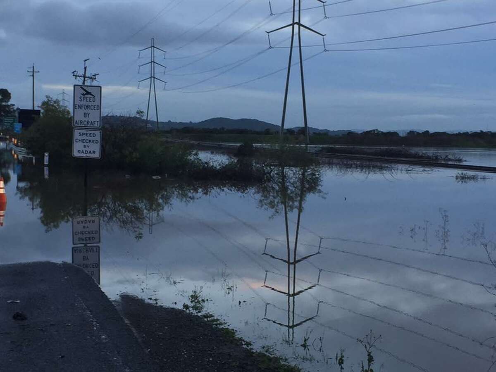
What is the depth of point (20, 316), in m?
7.385
